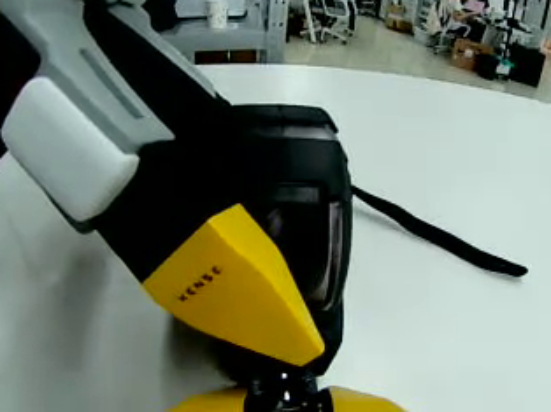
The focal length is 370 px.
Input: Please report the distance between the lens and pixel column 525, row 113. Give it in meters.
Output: 0.445 meters
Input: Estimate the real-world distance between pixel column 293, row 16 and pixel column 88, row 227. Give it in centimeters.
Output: 435.4 centimeters
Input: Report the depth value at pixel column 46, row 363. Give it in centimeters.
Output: 12.8 centimeters
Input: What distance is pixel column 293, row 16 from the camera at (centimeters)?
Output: 384.6 centimeters
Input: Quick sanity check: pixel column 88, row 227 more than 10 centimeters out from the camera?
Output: no
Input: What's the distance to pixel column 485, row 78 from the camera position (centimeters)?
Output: 368.5 centimeters
